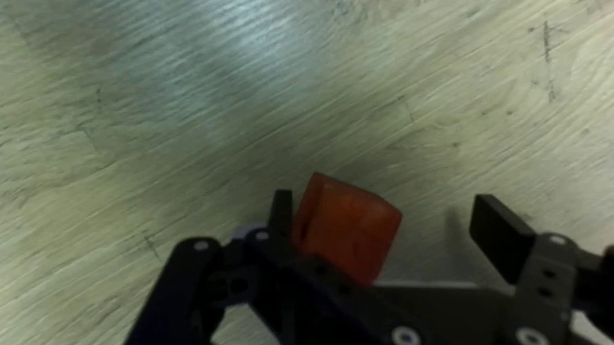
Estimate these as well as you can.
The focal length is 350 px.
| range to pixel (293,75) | 19 cm |
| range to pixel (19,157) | 18 cm |
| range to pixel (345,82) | 19 cm |
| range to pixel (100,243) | 19 cm |
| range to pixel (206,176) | 19 cm |
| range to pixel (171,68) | 18 cm |
